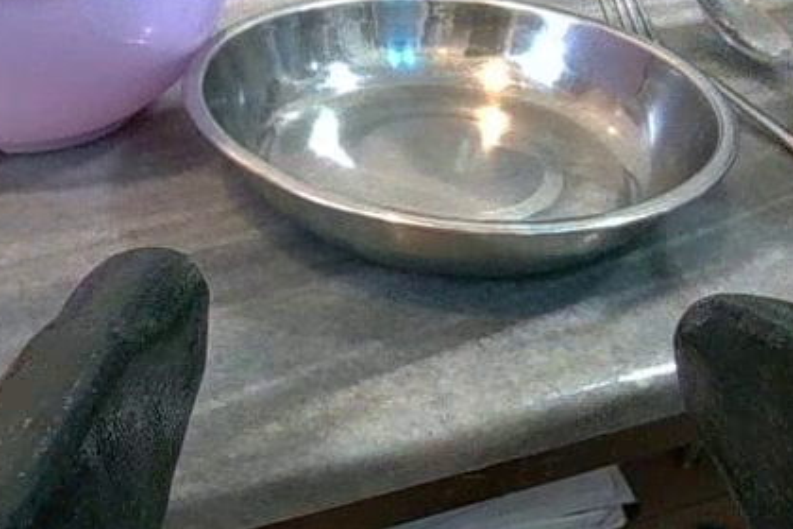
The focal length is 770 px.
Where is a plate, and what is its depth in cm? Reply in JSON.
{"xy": [459, 119], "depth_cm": 25.9}
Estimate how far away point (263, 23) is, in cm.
24.6
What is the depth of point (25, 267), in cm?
19.0
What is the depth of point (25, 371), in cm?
6.9
